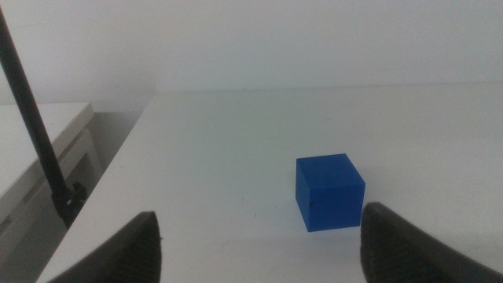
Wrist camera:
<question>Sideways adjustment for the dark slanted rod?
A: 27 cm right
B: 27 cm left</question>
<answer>B: 27 cm left</answer>
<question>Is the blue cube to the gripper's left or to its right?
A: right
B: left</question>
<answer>A: right</answer>
